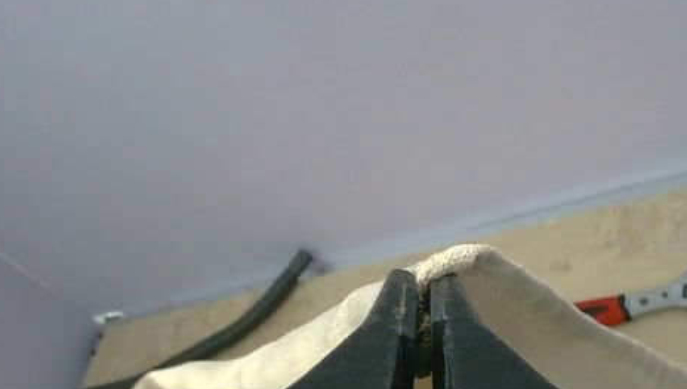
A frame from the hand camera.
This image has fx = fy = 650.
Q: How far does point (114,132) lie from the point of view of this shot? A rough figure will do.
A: approximately 0.78 m
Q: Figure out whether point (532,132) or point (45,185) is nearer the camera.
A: point (532,132)
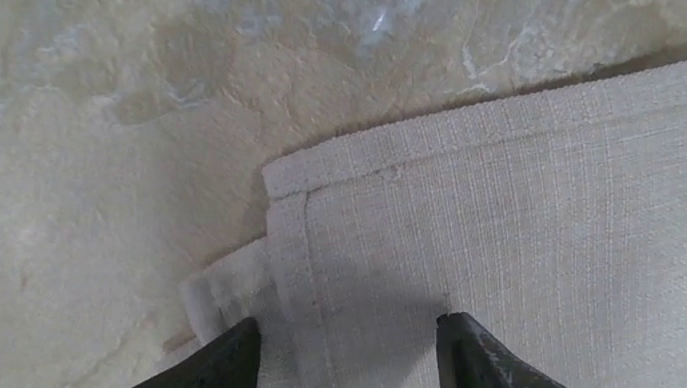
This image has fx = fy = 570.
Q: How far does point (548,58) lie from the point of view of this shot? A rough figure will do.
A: approximately 0.14 m
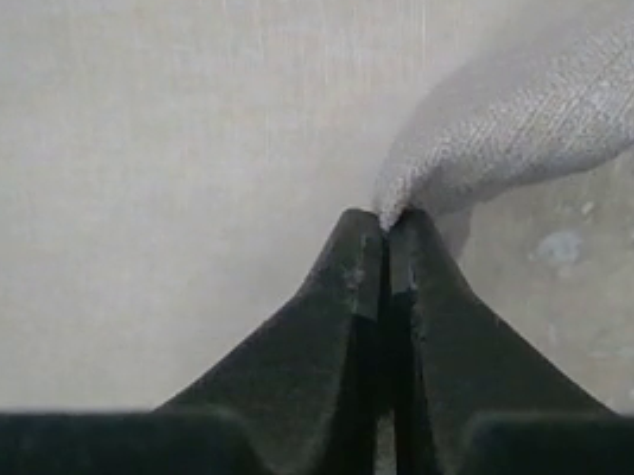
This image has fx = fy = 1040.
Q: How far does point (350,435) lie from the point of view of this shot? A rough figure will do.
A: approximately 0.07 m
